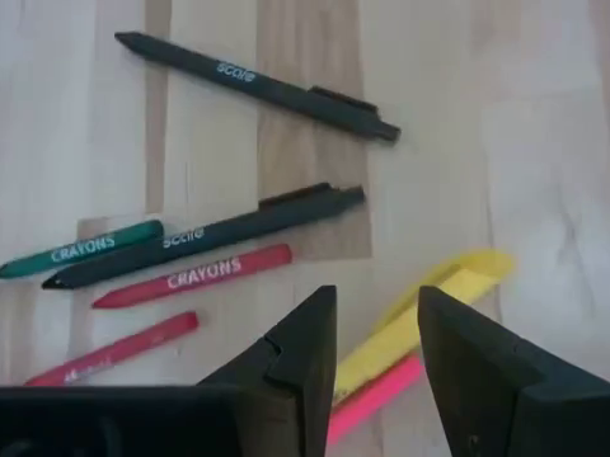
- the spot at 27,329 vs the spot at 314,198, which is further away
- the spot at 27,329
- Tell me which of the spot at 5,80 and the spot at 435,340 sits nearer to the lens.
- the spot at 435,340
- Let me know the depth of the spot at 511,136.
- ~5.8 inches
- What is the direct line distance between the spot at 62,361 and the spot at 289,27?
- ~6.9 inches
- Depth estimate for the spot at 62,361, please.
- ~7.2 inches
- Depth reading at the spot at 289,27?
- ~7.2 inches
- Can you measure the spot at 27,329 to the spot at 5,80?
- ~5.1 inches
